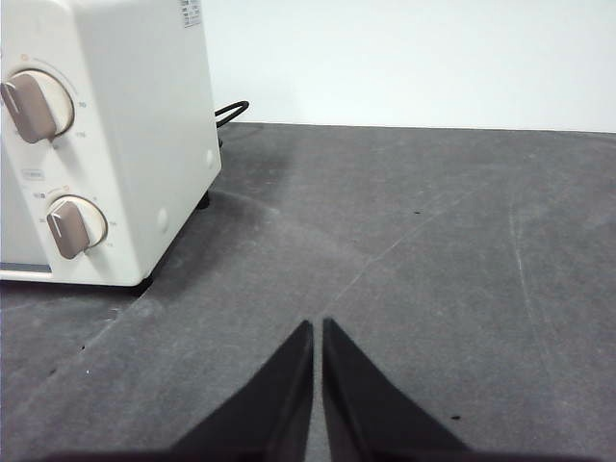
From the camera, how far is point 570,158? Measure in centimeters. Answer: 58.0 centimeters
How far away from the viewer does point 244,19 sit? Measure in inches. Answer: 25.0 inches
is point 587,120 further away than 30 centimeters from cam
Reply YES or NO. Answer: YES
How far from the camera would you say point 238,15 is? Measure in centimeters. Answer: 63.3 centimeters
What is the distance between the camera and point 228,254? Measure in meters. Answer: 0.380 meters
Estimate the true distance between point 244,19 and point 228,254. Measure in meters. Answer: 0.416 meters
